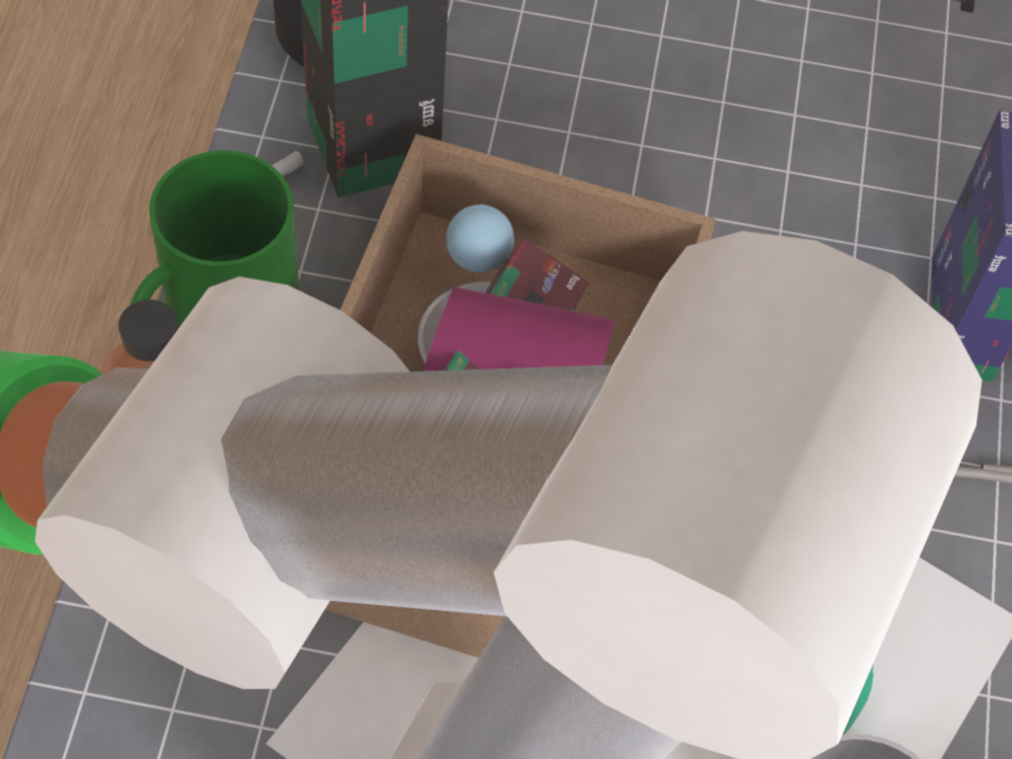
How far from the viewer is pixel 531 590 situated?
0.503 meters

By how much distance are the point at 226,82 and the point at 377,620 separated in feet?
4.238

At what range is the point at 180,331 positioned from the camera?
26.50 inches

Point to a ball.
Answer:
(479, 238)

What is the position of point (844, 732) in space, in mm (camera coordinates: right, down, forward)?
(196, 204, 1045)

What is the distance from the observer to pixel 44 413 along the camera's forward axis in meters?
0.716

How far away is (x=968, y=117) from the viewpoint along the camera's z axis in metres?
1.299

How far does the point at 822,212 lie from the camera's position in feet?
4.091

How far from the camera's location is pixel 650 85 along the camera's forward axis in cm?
129.6

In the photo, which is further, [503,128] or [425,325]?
[503,128]

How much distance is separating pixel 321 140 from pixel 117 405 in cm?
57.9

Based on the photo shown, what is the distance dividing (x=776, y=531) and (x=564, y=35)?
90.2 centimetres

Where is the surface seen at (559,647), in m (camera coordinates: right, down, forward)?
(0.016, 0.078, 0.525)

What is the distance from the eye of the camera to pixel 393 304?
1182 millimetres

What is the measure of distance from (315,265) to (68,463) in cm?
53.3

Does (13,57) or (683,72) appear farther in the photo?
(13,57)

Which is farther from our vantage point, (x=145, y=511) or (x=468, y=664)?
(x=468, y=664)

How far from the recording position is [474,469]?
54.1cm
